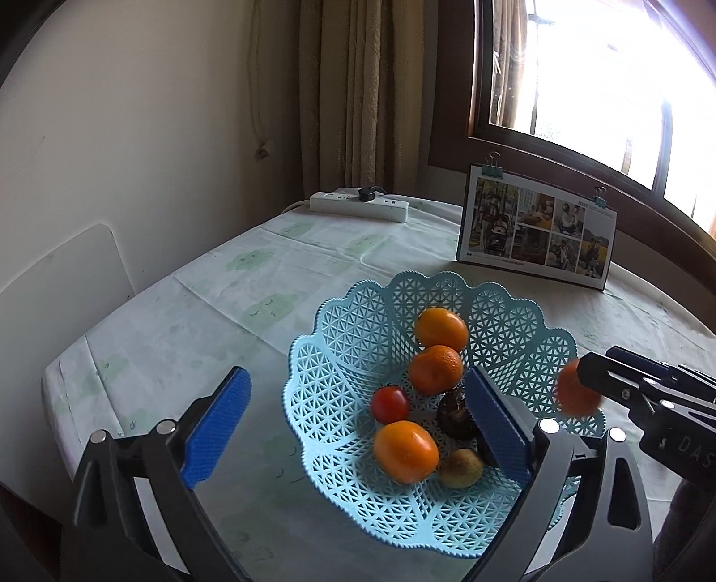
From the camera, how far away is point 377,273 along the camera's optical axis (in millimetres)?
339

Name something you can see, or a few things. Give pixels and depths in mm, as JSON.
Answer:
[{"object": "small brownish fruit", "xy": [461, 467], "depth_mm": 129}, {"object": "orange", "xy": [575, 395], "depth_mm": 114}, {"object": "cherry tomato", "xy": [389, 404], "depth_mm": 169}, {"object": "basket", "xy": [339, 358], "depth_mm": 197}]

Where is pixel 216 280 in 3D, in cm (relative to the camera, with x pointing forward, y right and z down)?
(31.5, -17.5, -1.6)

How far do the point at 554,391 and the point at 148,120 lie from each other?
2.566ft

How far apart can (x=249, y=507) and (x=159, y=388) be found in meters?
0.130

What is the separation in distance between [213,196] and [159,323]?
0.495 metres

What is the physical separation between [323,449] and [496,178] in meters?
0.383

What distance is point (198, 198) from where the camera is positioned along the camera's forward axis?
0.584 metres

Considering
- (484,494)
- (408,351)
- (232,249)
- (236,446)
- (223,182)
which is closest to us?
(484,494)

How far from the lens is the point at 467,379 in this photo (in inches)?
4.18

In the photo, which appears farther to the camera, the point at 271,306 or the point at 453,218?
the point at 453,218

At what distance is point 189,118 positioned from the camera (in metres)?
0.462

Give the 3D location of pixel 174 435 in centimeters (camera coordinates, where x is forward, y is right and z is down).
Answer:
(6.0, -5.3, 4.2)

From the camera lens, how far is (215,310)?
0.885 feet

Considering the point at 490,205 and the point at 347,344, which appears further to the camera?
the point at 490,205

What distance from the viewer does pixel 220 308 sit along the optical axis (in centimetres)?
27.3

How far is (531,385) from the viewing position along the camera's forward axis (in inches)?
7.16

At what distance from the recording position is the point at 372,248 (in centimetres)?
39.0
